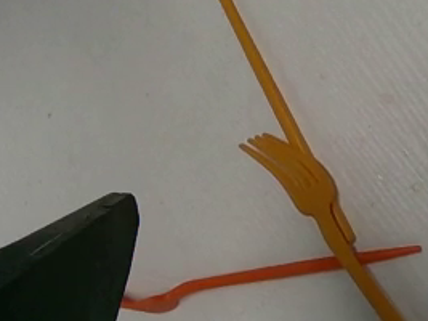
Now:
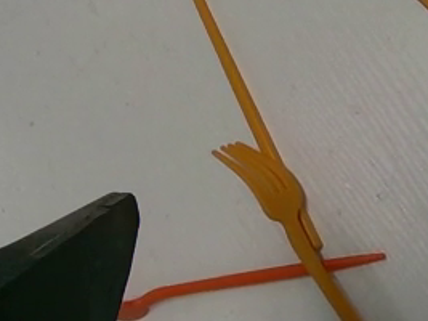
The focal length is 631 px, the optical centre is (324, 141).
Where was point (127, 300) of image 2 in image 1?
[153, 296]
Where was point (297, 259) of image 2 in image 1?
[330, 252]
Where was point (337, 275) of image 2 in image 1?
[371, 268]
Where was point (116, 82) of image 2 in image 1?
[134, 71]
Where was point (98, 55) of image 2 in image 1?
[115, 43]
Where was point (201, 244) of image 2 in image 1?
[230, 237]
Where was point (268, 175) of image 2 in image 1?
[298, 168]
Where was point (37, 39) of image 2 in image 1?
[50, 27]
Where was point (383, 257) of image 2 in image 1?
[419, 250]
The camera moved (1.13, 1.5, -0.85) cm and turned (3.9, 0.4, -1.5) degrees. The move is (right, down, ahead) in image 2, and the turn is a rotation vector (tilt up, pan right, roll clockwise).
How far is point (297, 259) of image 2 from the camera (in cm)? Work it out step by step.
Same point in image 1: (330, 252)
Lens distortion: small
Corrected for the turn = (330, 252) rotated by (-3.9, -0.4, 1.5) degrees = (322, 297)
Shift in y = 297 - 259 = 38 px
Pixels from centre = 297 - 141 = 156 px
Depth = (focal length × move down - pixels from centre × move ahead) / shift = (631 × 1.5 - 156 × (-0.85)) / 38 = (946.5 - (-132.6)) / 38 = 1079.1 / 38 = 28.4 cm
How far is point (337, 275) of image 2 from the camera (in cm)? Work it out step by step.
Same point in image 1: (371, 268)
Lens distortion: small
Corrected for the turn = (371, 268) rotated by (-3.9, -0.4, 1.5) degrees = (363, 314)
Shift in y = 314 - 275 = 39 px
Pixels from centre = 314 - 141 = 173 px
Depth = (focal length × move down - pixels from centre × move ahead) / shift = (631 × 1.5 - 173 × (-0.85)) / 39 = (946.5 - (-147.05)) / 39 = 1093.55 / 39 = 28.0 cm
